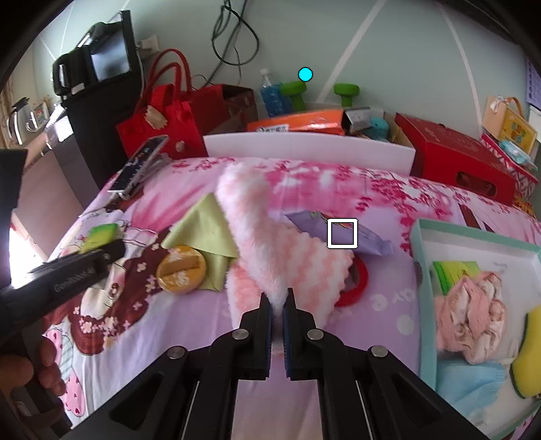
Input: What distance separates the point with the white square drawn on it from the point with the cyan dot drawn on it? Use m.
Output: 0.566
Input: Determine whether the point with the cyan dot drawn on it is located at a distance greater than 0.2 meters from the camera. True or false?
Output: true
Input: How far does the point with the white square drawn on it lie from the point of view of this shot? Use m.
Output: 0.163
